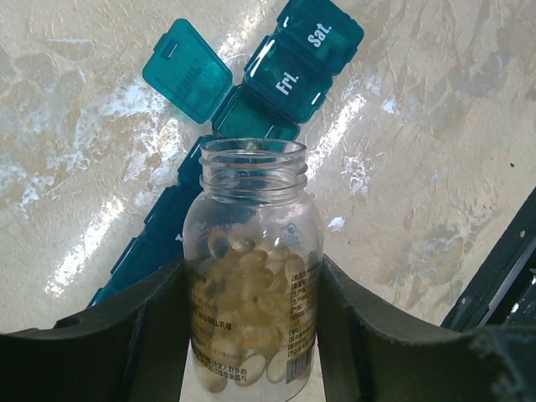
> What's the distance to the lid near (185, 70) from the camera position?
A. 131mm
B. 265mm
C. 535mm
A. 131mm
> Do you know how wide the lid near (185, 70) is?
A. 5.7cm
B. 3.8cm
B. 3.8cm
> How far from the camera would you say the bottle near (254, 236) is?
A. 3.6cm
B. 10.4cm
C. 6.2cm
B. 10.4cm
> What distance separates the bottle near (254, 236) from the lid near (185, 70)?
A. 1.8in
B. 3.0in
B. 3.0in
